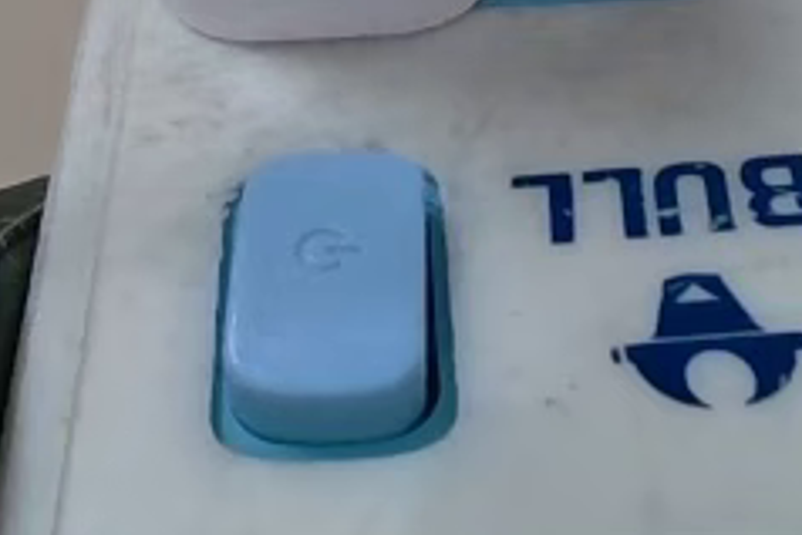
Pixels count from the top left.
The true width of the pale blue switch is 1.1 centimeters.
From the viewpoint of this photo, the pale blue switch is 7.1 centimeters away.
